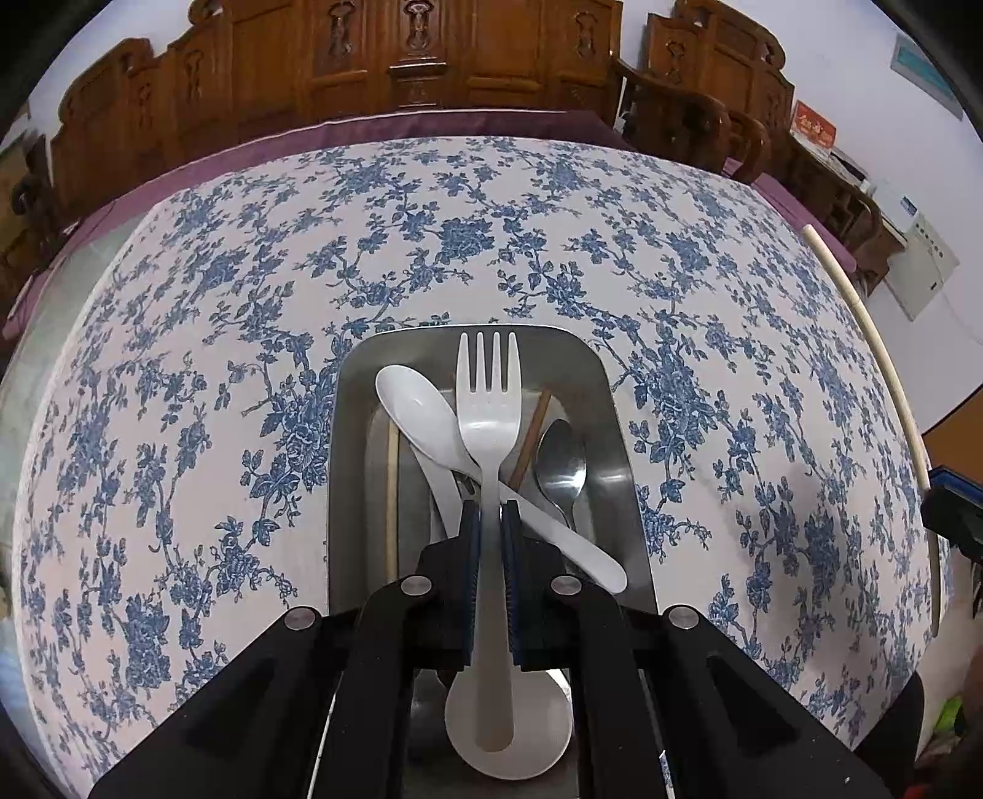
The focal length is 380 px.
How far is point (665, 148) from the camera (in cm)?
65.3
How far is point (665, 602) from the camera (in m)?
0.17
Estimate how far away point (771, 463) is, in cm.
21.7
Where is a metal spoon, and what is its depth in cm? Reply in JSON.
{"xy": [561, 461], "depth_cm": 19.2}
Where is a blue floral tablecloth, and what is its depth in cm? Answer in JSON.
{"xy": [246, 308], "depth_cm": 24.5}
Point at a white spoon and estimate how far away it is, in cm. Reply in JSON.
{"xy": [424, 418], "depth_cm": 18.4}
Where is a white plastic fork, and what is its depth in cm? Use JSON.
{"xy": [489, 394], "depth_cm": 15.3}
